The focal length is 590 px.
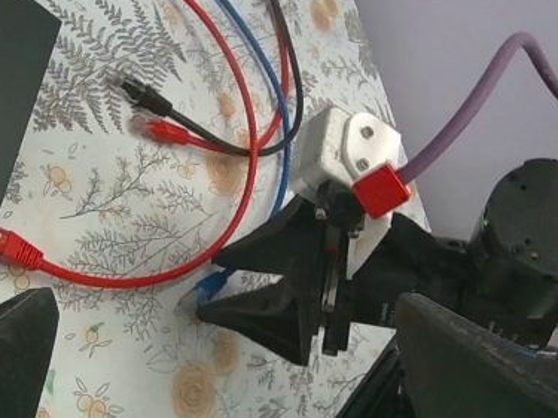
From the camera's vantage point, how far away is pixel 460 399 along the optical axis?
11.0 centimetres

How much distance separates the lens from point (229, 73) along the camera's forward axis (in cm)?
48.9

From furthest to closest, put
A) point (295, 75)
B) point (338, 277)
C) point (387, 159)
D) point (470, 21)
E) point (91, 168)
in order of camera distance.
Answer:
point (470, 21) > point (295, 75) > point (91, 168) > point (338, 277) > point (387, 159)

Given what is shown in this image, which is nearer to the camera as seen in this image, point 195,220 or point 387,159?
point 387,159

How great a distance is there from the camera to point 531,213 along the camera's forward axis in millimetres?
264

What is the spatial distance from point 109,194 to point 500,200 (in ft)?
0.722

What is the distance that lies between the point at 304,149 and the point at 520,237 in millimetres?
101

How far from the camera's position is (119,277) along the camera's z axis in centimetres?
34.5

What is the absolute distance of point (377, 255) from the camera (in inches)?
12.98

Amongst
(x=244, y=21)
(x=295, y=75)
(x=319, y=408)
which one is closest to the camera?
(x=319, y=408)

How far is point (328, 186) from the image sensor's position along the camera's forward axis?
0.262 meters

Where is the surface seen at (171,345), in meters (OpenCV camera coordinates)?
(-0.069, 0.088, 0.368)

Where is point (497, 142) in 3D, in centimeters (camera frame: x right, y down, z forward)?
(27.2, -8.3, 75.6)

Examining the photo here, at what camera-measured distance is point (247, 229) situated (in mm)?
461

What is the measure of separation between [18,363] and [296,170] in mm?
170

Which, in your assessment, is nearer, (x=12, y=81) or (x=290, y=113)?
(x=12, y=81)

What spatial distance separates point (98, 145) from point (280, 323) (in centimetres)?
15.7

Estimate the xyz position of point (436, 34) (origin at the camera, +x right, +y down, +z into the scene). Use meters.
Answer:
(0.194, -0.215, 0.750)

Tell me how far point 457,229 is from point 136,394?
1.908ft

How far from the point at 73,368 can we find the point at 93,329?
0.025m

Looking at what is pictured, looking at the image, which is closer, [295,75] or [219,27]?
[219,27]

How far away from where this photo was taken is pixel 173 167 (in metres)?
0.407

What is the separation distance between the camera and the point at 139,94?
377mm
